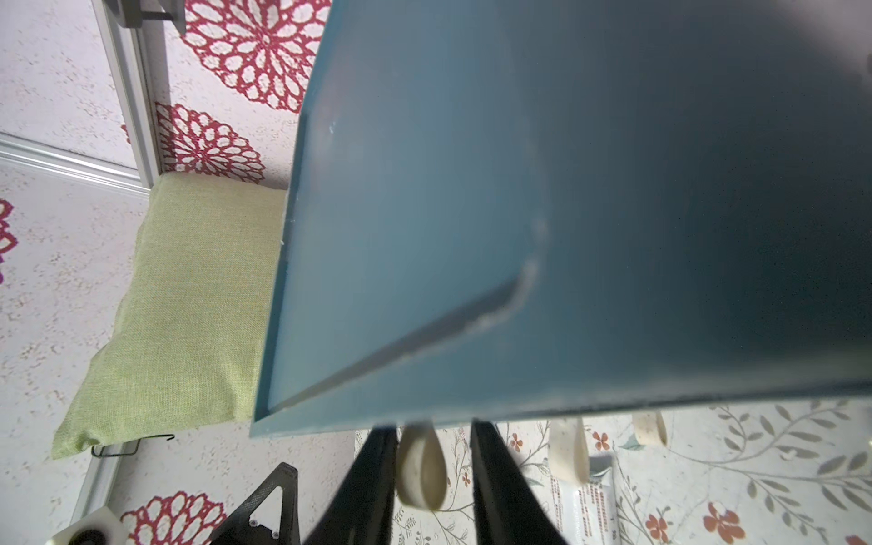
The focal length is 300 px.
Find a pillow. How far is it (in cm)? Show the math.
Pixel: (170, 377)
Opposite edges: (151, 434), (205, 175)
Span in pixels = sqrt((205 - 151)^2 + (434 - 175)^2) = 265 px
Actual span ≈ 38.0 cm
Distance = focal length * actual span / span in pixels = 300 * 38.0 / 265 = 43.0 cm
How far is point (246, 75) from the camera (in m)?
0.437
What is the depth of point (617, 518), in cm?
20.9
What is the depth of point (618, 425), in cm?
21.7
